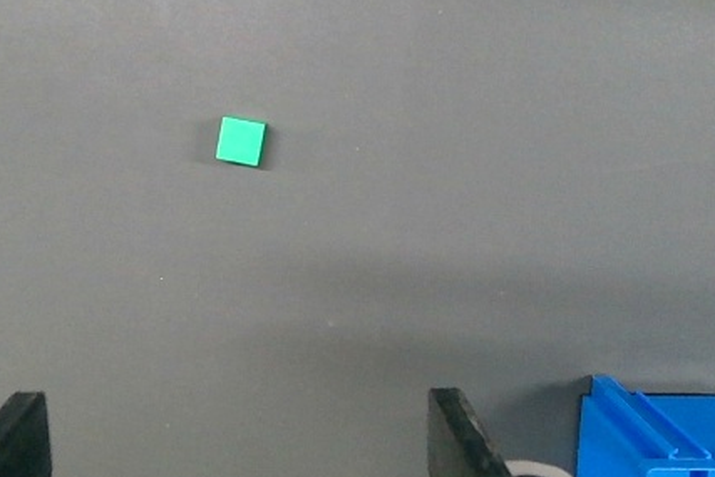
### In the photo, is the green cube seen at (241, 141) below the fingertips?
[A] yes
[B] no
B

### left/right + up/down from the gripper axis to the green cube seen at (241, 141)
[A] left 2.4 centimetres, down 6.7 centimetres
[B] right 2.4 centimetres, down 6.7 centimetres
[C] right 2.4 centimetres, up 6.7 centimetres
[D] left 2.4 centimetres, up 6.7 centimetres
D

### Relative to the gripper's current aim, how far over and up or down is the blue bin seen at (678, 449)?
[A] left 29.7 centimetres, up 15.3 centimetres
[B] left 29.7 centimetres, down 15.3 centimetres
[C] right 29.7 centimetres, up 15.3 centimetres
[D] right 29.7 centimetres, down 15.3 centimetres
D

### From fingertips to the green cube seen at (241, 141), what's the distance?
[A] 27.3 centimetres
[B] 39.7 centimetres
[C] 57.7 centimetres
B

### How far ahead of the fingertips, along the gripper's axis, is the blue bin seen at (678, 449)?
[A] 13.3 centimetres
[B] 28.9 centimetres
B

